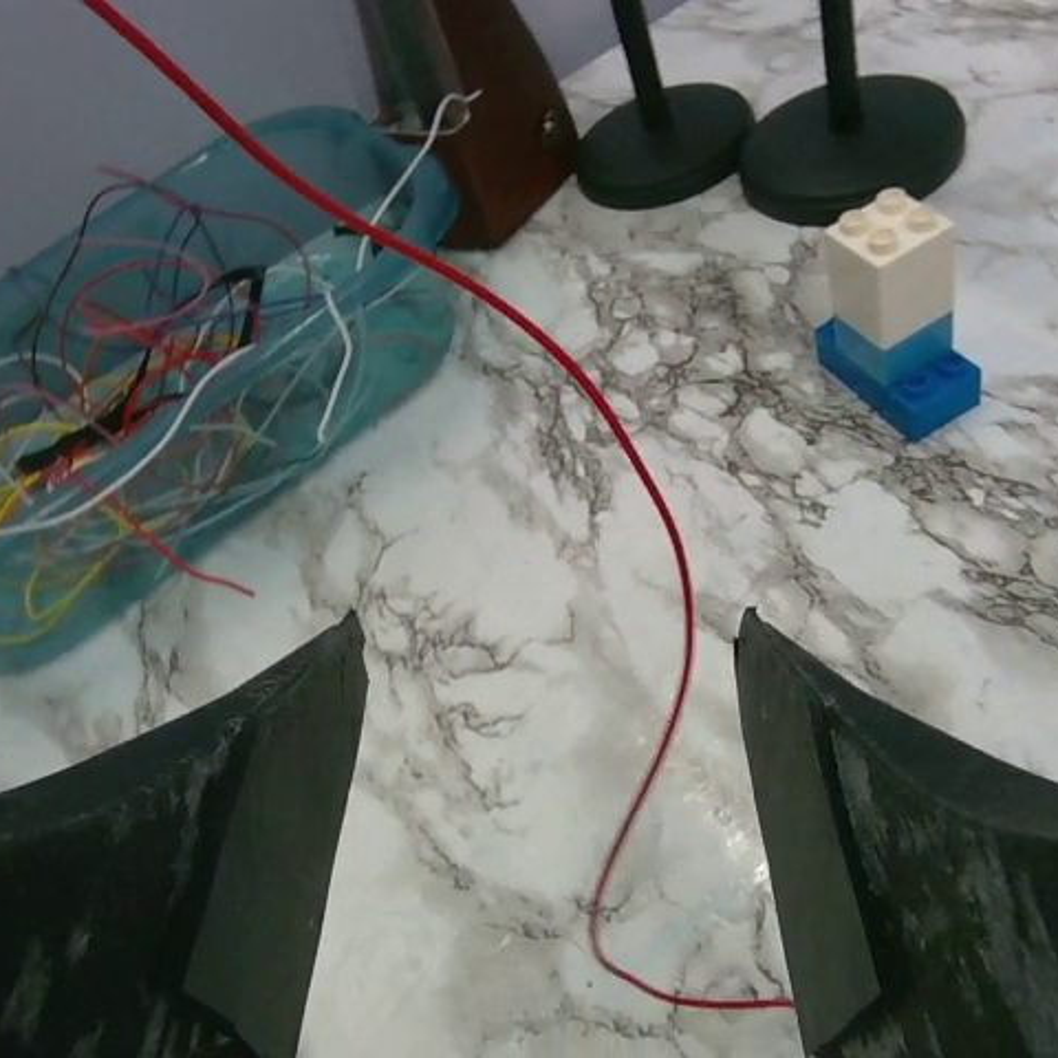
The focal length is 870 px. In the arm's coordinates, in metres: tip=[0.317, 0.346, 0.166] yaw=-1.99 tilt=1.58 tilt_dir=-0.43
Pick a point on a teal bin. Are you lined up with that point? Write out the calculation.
Teal bin: pixel (247, 375)
Spot straight below the gripper: (700, 912)
Gap right in the image ≈ -0.157 m
Gap up in the image ≈ 0.207 m
Image right, in the arm's axes = (cos(yaw), sin(yaw)) = (cos(-1.99), sin(-1.99)) = (-0.407, -0.913)
Image up, in the arm's axes = (-sin(yaw), cos(yaw)) = (0.913, -0.407)
Move = gap right × image right + gap up × image up = -0.157 × (-0.407, -0.913) + 0.207 × (0.913, -0.407) = (0.253, 0.059) m
New position = tip + move = (0.317, 0.346) + (0.253, 0.059) = (0.570, 0.405) m
Distance to move = √(0.253² + 0.059²) = 0.260 m
Lined up (within 0.02 m)? 0.260 ≥ 0.02, so no
